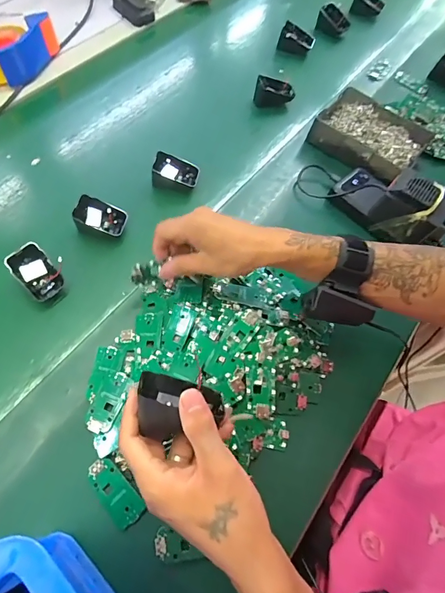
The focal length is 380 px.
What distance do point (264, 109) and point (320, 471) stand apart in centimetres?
58.7

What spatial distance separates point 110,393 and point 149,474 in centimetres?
14.7

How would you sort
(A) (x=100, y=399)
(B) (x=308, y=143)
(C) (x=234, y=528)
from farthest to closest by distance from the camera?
(B) (x=308, y=143), (A) (x=100, y=399), (C) (x=234, y=528)

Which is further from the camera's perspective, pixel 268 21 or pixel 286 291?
pixel 268 21

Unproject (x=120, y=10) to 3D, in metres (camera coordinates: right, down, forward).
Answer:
(-0.222, -0.606, 0.740)

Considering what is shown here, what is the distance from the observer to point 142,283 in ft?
1.40

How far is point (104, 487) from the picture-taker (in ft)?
1.18

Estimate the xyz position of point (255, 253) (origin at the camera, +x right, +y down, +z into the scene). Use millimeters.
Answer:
(27, -46, 391)

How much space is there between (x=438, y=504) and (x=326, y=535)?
16.4cm

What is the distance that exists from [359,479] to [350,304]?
0.22 m

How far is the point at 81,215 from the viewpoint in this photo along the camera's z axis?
47.6 cm

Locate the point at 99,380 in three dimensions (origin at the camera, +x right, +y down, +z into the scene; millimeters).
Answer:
(-139, 90, 396)

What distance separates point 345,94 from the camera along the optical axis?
0.65 m

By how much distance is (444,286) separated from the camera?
1.343 feet

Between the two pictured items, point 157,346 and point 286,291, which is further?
point 286,291

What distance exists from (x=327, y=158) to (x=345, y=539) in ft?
1.70

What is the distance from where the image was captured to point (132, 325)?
1.417 feet

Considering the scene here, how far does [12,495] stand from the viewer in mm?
352

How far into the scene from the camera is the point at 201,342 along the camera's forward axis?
1.351 ft

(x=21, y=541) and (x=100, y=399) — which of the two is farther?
(x=100, y=399)

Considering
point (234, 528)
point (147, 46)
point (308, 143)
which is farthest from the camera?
point (147, 46)

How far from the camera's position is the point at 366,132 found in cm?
64.0

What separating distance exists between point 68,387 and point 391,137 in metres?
0.61
